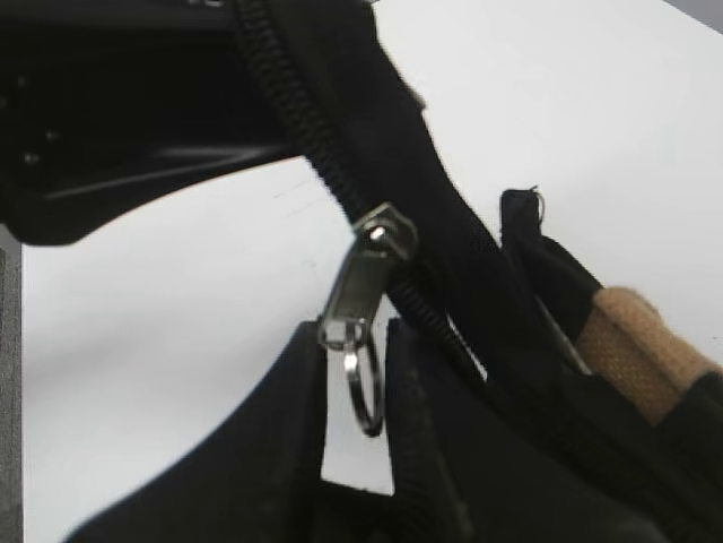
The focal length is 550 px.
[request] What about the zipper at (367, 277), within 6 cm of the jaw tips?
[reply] yes
